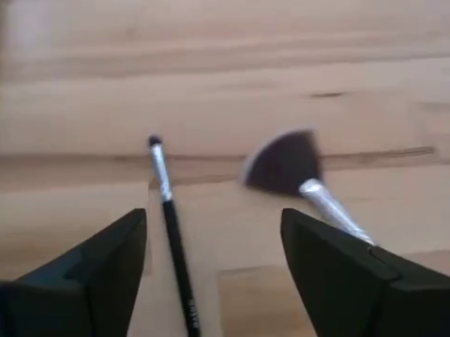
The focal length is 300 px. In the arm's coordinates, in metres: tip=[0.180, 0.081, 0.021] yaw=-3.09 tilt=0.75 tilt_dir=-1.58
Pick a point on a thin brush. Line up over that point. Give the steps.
Thin brush: at (171, 233)
Where the gripper would land: (205, 241)
Offset right in the image ≈ -0.016 m
Offset up in the image ≈ 0.003 m
Image right, in the arm's axes = (cos(yaw), sin(yaw)) = (cos(-3.09), sin(-3.09)) = (-0.999, -0.052)
Image up, in the arm's axes = (-sin(yaw), cos(yaw)) = (0.052, -0.999)
Move = offset right × image right + offset up × image up = -0.016 × (-0.999, -0.052) + 0.003 × (0.052, -0.999) = (0.016, -0.002) m
Goal = tip + move = (0.180, 0.081) + (0.016, -0.002) = (0.196, 0.079) m
Length of the move = √(0.016² + (-0.002)²) = 0.016 m
Lined up before the move (within 0.02 m)? 0.016 < 0.02, so yes
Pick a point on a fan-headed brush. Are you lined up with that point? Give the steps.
Fan-headed brush: at (297, 178)
Where the gripper would land: (205, 241)
Offset right in the image ≈ 0.048 m
Offset up in the image ≈ 0.032 m
Image right, in the arm's axes = (cos(yaw), sin(yaw)) = (cos(-3.09), sin(-3.09)) = (-0.999, -0.052)
Image up, in the arm's axes = (-sin(yaw), cos(yaw)) = (0.052, -0.999)
Move = offset right × image right + offset up × image up = 0.048 × (-0.999, -0.052) + 0.032 × (0.052, -0.999) = (-0.046, -0.034) m
Goal = tip + move = (0.180, 0.081) + (-0.046, -0.034) = (0.134, 0.047) m
Length of the move = √((-0.046)² + (-0.034)²) = 0.057 m
Lined up (within 0.02 m)? 0.057 ≥ 0.02, so no
